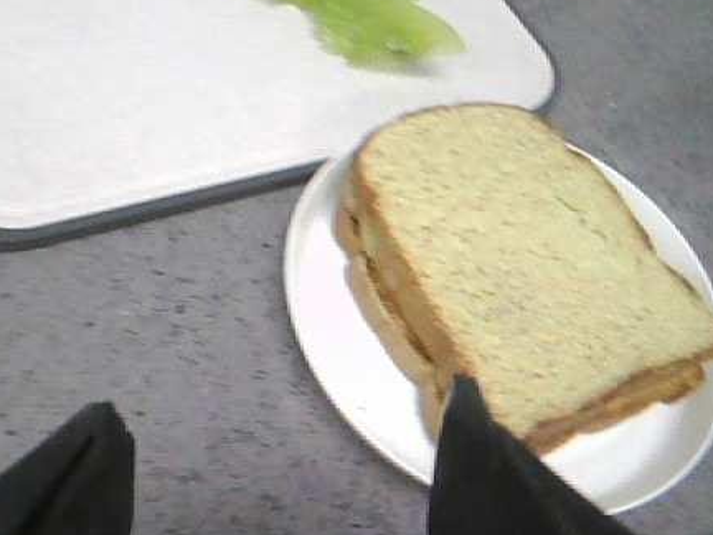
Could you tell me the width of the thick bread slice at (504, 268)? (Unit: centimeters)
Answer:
about 14.2 centimeters
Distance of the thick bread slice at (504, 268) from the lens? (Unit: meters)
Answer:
about 0.299 meters
